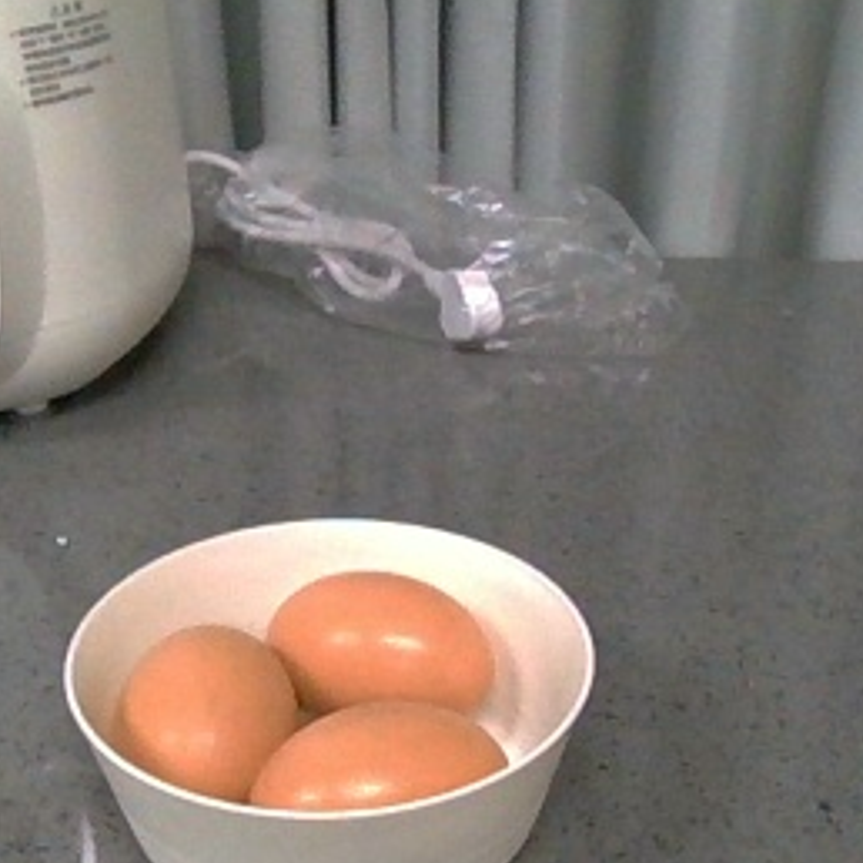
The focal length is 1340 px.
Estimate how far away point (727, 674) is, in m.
0.378
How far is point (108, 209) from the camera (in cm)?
49.7
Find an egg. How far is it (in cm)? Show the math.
Position in the image: (369, 754)
Opposite edges: (266, 764), (496, 745)
Apparent size = √((496 - 266)² + (764 - 745)²) = 231 px
Physical size ≈ 5.0 cm
Distance = focal length · physical size / apparent size = 1340 · 5.0 / 231 = 29.0 cm
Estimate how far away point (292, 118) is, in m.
0.697
